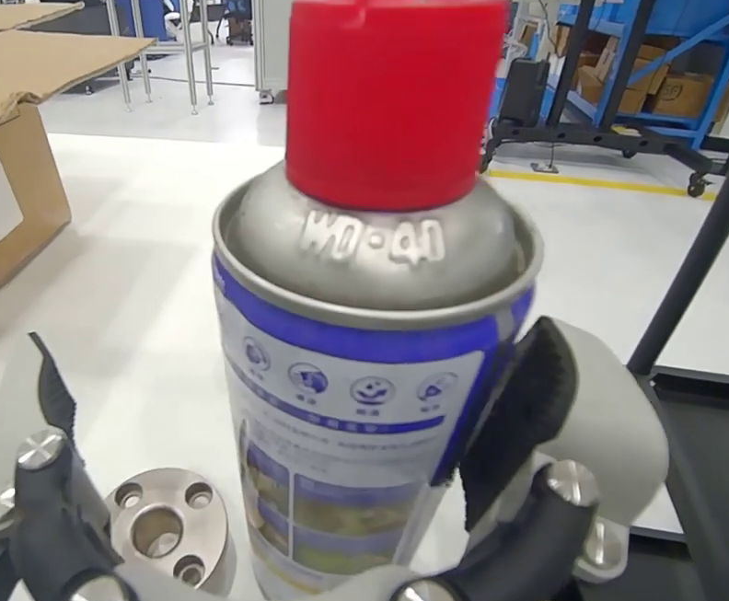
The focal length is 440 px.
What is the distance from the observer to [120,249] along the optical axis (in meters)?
0.348

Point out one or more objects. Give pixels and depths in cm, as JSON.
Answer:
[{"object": "round metal flange", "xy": [165, 528], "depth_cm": 16.3}]

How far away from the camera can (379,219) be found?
2.94 inches

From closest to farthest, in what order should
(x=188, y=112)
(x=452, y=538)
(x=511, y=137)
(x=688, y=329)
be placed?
(x=452, y=538) < (x=688, y=329) < (x=511, y=137) < (x=188, y=112)

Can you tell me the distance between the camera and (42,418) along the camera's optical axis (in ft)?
0.253

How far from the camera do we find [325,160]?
7.2 cm

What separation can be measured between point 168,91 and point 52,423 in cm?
412.4

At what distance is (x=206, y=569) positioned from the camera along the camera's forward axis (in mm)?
148

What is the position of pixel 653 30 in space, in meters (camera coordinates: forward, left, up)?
(2.439, -1.492, 1.389)

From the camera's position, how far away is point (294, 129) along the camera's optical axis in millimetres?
74

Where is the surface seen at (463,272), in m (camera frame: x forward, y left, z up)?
(0.075, -0.016, 0.004)

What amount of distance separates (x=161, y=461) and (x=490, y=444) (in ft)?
0.565

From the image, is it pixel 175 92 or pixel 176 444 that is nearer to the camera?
pixel 176 444

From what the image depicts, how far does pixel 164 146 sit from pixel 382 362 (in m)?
0.582

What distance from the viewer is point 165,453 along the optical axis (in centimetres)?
20.6

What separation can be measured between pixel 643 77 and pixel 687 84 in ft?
1.028

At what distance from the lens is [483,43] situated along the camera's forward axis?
0.068m
